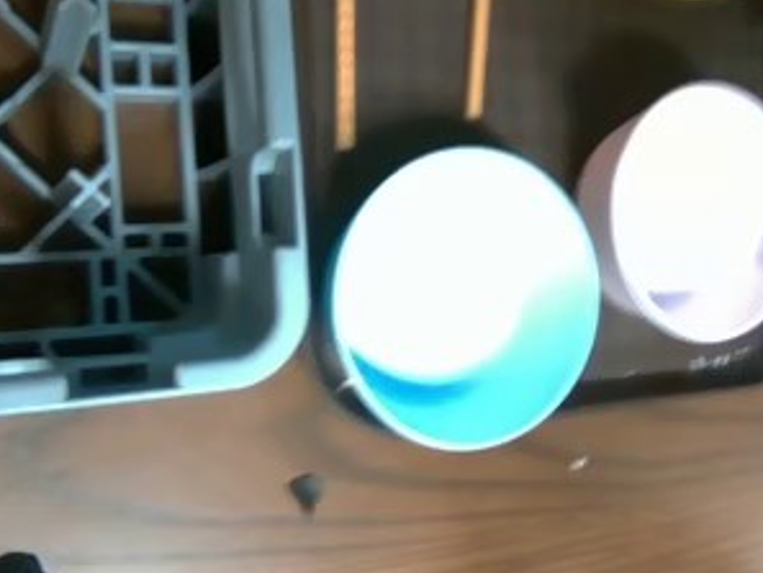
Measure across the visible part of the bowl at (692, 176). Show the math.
Physical span ≈ 12.0 cm
Opposite edges: (666, 96), (732, 337)
Apparent span = √((732 - 666)² + (337 - 96)²) = 250 px
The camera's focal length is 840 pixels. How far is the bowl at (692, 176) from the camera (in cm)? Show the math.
Depth = focal length · physical span / apparent span = 840 · 12.0 / 250 = 40.3 cm
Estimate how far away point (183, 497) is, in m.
0.334
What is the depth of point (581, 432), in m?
0.420
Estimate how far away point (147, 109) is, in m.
0.312
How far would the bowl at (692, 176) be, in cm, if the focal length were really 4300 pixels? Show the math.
Depth = focal length · physical span / apparent span = 4300 · 12.0 / 250 = 206.4 cm
